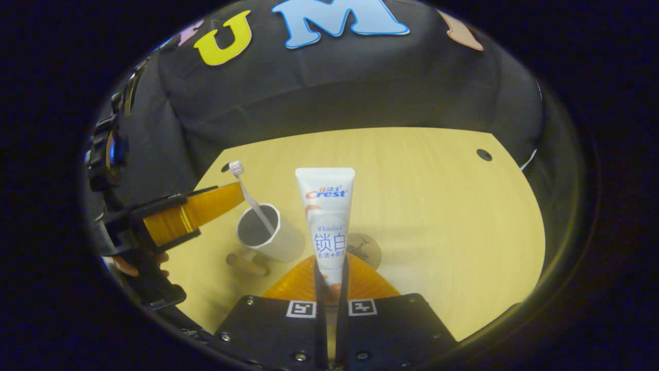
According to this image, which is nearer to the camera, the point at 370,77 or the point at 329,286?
the point at 329,286

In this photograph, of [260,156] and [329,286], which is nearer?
[329,286]

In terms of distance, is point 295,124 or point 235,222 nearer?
point 235,222

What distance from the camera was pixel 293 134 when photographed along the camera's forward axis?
0.561 meters

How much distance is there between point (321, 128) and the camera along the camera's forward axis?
0.516 meters

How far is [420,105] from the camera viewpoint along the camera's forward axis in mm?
359

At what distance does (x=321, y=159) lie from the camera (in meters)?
0.433

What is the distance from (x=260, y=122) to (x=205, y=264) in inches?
22.20

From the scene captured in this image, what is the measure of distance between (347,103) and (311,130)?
0.546ft

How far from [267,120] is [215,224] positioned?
43.9 centimetres

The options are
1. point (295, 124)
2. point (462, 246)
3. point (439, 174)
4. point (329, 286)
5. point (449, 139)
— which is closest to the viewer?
point (329, 286)

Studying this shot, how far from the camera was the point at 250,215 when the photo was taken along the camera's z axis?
0.849 ft

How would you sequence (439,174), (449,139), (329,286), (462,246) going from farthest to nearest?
1. (449,139)
2. (439,174)
3. (462,246)
4. (329,286)

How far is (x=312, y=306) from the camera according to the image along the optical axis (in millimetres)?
63

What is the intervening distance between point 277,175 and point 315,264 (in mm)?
360

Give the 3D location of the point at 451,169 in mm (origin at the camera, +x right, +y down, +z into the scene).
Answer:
(275, -51, 299)

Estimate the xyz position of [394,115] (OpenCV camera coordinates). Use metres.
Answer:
(0.187, -0.246, 0.415)

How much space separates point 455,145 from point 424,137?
0.098 m

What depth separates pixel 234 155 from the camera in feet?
2.003

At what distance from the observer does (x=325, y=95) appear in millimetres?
412

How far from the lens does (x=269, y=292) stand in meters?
0.077

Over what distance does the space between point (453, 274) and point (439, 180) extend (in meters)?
0.215

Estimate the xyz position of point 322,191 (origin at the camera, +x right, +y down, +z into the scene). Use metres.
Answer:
(-0.005, 0.001, 0.093)
